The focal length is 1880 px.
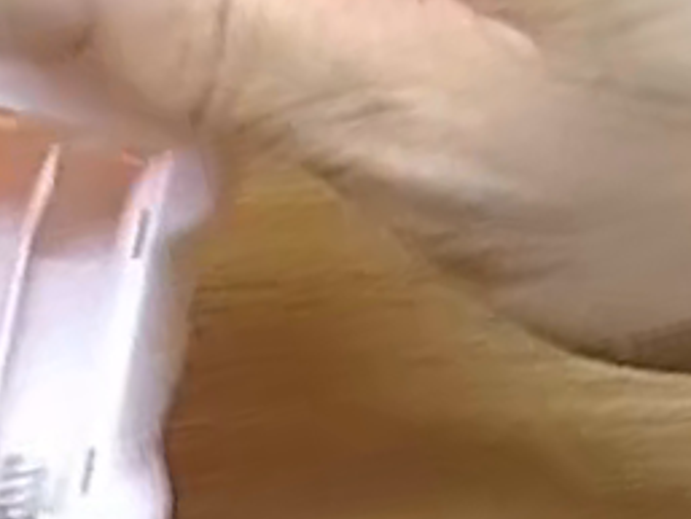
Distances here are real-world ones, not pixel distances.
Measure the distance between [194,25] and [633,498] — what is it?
13.3 cm

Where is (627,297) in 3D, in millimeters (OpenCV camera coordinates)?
(28, 4, 193)

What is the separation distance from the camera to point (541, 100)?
7.27 inches

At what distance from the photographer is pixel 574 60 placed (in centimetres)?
18.2

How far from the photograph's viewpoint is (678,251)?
18.9 cm

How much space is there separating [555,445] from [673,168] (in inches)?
4.68

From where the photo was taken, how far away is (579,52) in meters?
0.182

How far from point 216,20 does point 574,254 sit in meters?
0.043

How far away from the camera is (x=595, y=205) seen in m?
0.188

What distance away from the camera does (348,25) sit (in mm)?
192

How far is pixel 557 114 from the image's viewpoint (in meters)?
0.184

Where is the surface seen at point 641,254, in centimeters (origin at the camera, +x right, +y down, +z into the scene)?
(2.8, -0.1, 19.0)

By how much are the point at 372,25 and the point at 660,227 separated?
3.4 cm

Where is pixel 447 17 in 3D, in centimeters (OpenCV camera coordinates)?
(1.0, -2.4, 19.0)

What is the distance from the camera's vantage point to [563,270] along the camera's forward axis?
192mm

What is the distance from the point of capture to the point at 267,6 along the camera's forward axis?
0.194 metres
